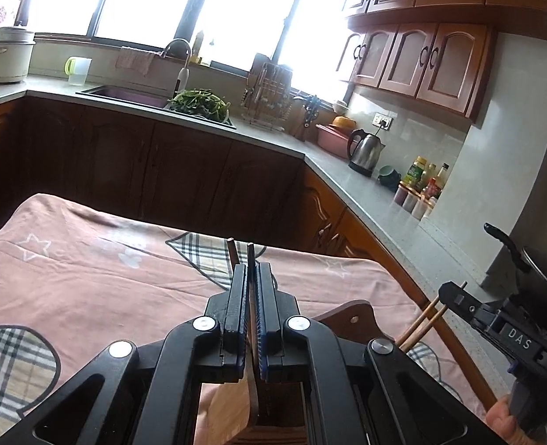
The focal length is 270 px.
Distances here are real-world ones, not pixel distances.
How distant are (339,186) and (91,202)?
1169mm

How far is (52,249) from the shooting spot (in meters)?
0.30

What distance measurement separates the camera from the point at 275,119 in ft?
5.11

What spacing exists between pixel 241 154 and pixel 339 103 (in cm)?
105.3

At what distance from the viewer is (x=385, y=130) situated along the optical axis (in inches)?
61.23

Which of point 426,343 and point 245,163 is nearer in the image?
point 426,343

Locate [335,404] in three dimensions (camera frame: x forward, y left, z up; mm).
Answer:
(50, -15, -41)

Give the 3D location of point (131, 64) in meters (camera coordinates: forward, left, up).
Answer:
(1.271, 0.846, 0.952)

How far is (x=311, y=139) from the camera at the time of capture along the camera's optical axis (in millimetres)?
1713

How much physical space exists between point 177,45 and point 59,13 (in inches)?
42.09

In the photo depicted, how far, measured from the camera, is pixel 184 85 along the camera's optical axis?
4.429ft

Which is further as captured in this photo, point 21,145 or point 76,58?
point 76,58

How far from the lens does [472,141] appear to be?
0.78m

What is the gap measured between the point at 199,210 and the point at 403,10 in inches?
57.50

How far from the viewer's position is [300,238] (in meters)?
1.20

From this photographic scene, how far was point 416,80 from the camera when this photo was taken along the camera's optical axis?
38.67 inches

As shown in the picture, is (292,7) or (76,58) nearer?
(76,58)

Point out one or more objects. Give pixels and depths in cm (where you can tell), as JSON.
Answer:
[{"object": "wooden holder", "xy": [257, 420]}, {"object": "thin dark chopstick", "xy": [251, 266]}, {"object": "kitchen counter", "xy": [372, 196]}, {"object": "tabletop", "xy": [95, 279], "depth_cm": 30.5}]
